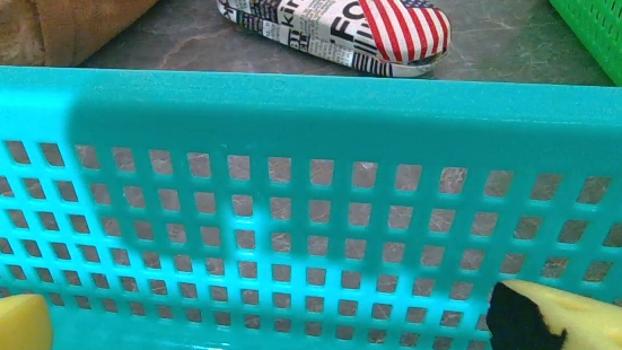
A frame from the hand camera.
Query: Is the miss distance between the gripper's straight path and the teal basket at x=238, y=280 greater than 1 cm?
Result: yes
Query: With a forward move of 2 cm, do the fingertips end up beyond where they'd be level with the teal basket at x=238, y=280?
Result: no
